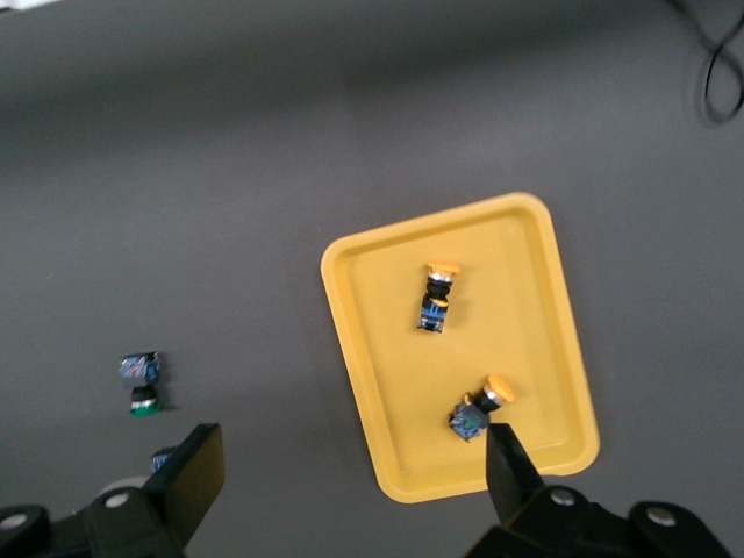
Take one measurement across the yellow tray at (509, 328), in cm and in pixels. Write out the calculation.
True size ~ 26.6 cm
Edges: (351, 381), (573, 325)
Size in pixels = sqrt((573 - 351)**2 + (381 - 325)**2) = 229 px
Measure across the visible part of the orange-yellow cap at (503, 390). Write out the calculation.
True size ~ 4.0 cm
Edges: (491, 374), (512, 402)
Size in pixels = sqrt((512 - 491)**2 + (402 - 374)**2) = 35 px
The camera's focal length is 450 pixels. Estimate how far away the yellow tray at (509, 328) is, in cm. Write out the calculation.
Depth = focal length * true size / size in pixels = 450 * 26.6 / 229 = 52.3 cm
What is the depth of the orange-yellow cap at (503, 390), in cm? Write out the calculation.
Depth = focal length * true size / size in pixels = 450 * 4.0 / 35 = 51.4 cm
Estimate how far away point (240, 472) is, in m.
0.60
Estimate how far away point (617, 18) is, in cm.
49.1
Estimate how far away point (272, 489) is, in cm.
60.1
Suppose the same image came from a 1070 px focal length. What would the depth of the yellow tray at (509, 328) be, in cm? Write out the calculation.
Depth = focal length * true size / size in pixels = 1070 * 26.6 / 229 = 124.3 cm
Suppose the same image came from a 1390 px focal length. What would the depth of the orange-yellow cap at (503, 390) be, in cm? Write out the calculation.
Depth = focal length * true size / size in pixels = 1390 * 4.0 / 35 = 158.9 cm
